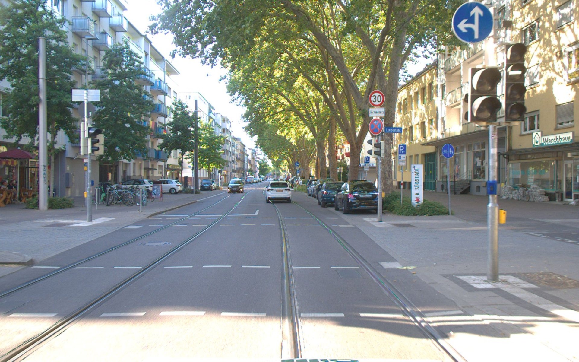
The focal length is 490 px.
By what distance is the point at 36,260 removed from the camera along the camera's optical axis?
932cm

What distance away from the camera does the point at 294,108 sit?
200 ft

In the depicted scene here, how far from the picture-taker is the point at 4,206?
2575 centimetres

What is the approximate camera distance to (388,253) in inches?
402

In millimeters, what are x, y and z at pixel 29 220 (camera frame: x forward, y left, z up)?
(18224, 9903, -1502)

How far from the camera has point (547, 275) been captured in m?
7.62

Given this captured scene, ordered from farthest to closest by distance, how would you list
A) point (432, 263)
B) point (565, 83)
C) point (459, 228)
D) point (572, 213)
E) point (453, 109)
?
1. point (453, 109)
2. point (565, 83)
3. point (572, 213)
4. point (459, 228)
5. point (432, 263)

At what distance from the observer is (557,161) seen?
1331 inches

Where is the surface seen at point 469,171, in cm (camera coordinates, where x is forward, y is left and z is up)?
(4100, -1478, 55)

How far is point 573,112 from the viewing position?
88.1ft

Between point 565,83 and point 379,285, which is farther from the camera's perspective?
point 565,83

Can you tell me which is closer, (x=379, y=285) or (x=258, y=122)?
(x=379, y=285)

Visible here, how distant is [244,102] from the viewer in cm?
6986

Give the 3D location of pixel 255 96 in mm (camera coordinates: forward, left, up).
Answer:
(57574, 4622, 9233)

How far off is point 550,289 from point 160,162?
62.3 metres

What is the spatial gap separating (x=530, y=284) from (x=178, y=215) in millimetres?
16905

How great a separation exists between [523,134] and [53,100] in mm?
28280

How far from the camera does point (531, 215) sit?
20003 millimetres

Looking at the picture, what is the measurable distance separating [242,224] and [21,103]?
14.1 m

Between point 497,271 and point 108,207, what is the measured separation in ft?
73.9

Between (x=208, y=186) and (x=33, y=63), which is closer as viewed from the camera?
(x=33, y=63)

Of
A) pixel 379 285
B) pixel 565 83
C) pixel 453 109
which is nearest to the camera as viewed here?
pixel 379 285

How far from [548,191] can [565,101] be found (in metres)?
5.13
